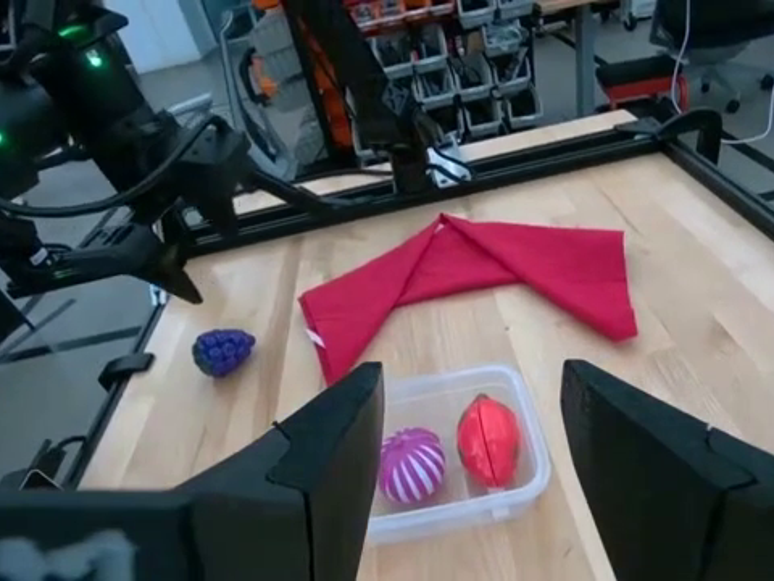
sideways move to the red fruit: 4 cm to the right.
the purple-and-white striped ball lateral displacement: 2 cm to the left.
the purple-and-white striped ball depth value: 38 cm.
